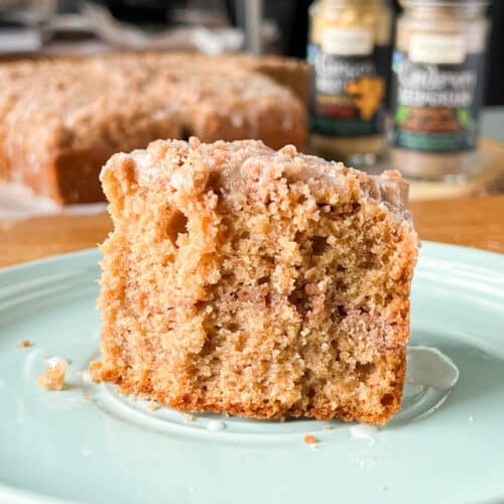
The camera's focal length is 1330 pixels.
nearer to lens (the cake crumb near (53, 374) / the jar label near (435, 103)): cake crumb
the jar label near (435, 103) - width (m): 0.047
